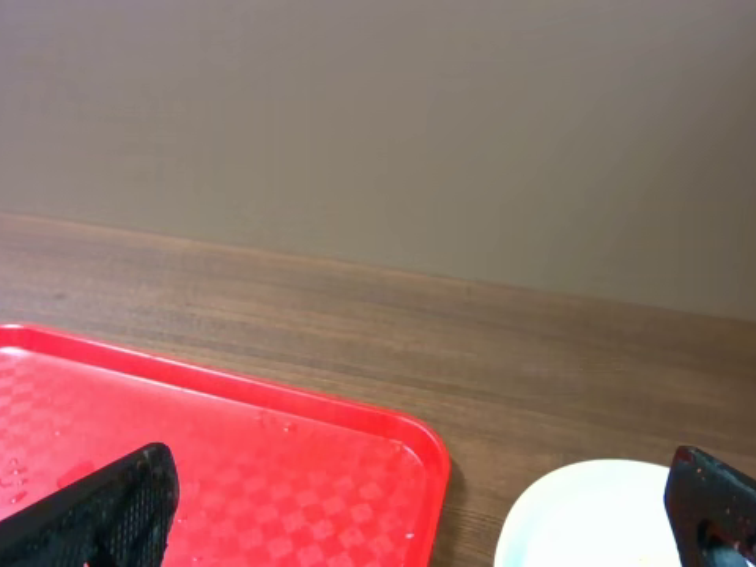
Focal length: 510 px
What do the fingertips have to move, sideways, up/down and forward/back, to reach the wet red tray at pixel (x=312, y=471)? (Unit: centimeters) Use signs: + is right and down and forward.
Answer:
(-7.2, 17.8, 17.7)
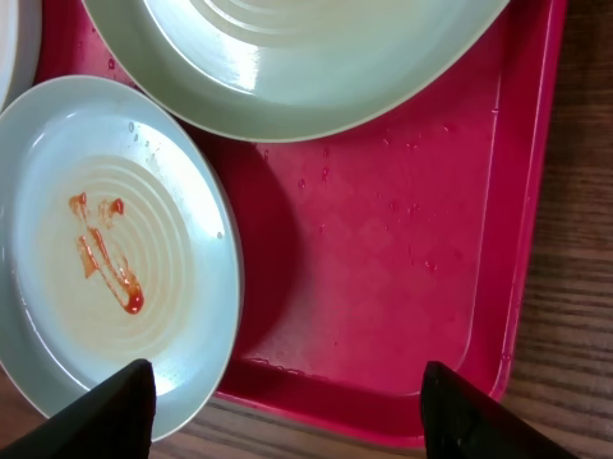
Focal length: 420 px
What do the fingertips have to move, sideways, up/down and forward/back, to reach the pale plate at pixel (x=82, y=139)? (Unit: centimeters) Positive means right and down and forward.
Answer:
(-10.7, -2.4, 14.1)
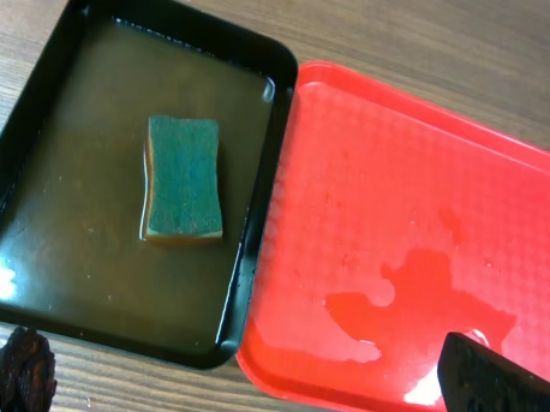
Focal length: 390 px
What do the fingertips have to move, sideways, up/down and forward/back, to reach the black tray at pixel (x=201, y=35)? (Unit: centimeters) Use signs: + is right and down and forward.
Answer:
(-3.7, -6.5, 30.0)
